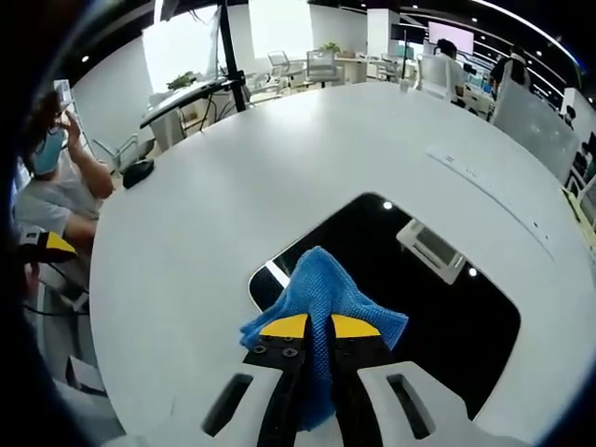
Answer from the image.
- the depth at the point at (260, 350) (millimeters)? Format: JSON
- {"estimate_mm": 73}
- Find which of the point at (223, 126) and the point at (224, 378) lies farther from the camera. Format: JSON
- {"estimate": "point at (223, 126)"}
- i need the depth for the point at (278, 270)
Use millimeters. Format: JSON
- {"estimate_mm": 166}
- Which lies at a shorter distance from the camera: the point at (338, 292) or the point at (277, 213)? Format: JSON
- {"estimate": "point at (338, 292)"}
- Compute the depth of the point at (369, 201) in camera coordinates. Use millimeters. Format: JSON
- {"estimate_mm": 209}
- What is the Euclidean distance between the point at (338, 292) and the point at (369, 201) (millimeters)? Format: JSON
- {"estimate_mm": 121}
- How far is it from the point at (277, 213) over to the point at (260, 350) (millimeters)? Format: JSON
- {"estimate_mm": 159}
